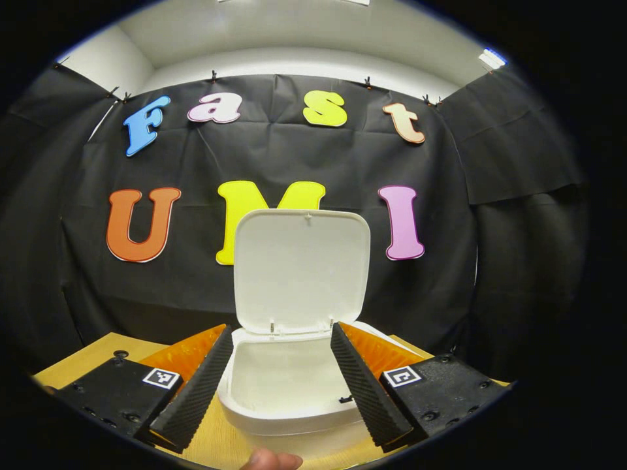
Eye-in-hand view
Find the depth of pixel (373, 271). about 718 mm
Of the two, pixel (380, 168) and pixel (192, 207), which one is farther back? pixel (380, 168)
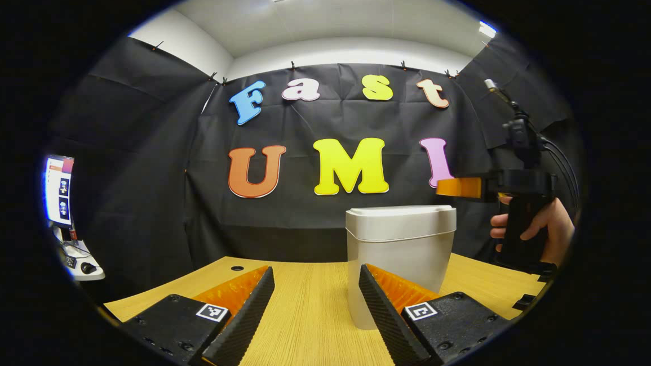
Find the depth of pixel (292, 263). about 668 mm
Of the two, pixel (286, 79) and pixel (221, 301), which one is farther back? pixel (286, 79)
